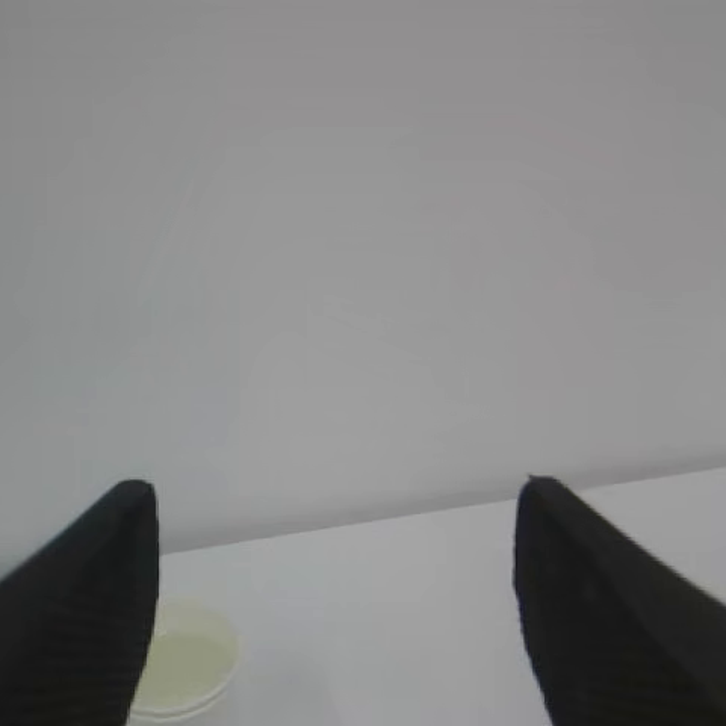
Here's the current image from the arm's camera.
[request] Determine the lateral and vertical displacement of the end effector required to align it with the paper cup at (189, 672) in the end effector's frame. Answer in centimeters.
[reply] 7.2 centimeters to the left and 21.8 centimeters down
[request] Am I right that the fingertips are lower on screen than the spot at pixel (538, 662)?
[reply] no
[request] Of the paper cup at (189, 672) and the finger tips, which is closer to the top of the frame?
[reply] the finger tips
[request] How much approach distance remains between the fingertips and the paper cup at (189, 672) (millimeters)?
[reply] 194 millimeters
